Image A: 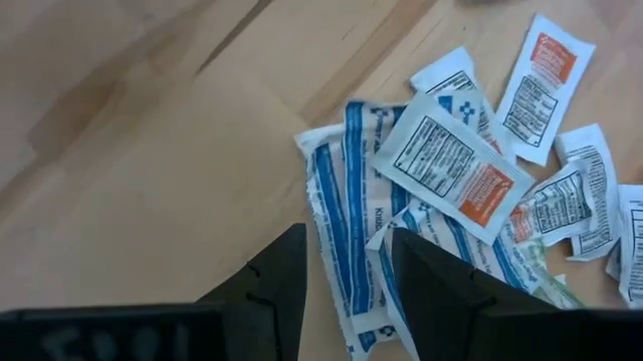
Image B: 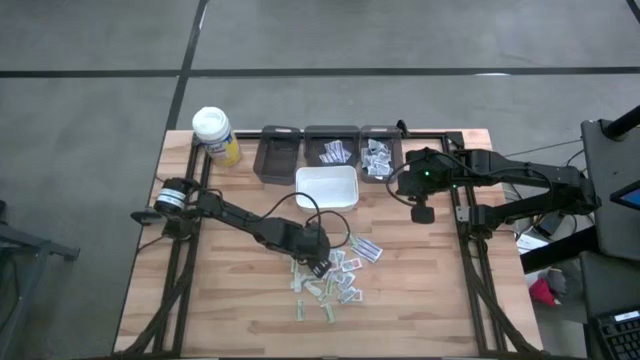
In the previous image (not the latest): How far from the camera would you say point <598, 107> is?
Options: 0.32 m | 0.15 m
0.15 m

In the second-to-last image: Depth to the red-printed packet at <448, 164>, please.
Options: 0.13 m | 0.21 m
0.13 m

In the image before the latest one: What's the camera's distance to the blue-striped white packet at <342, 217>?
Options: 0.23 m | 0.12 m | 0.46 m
0.12 m

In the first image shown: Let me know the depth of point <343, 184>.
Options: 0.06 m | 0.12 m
0.12 m

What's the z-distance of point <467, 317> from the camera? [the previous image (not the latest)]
0.06 m

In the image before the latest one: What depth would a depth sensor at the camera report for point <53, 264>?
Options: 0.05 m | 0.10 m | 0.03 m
0.10 m

